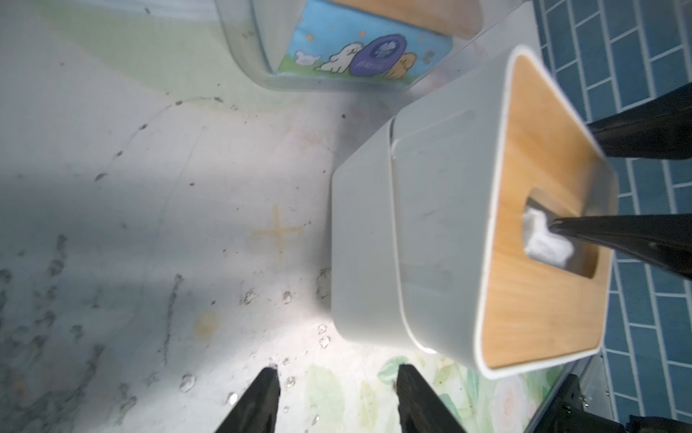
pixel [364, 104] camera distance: 20.9 cm
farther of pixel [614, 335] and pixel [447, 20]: pixel [614, 335]
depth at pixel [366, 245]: 13.4 cm
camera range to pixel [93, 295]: 10.8 cm
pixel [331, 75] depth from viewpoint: 17.5 cm
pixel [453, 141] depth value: 9.5 cm
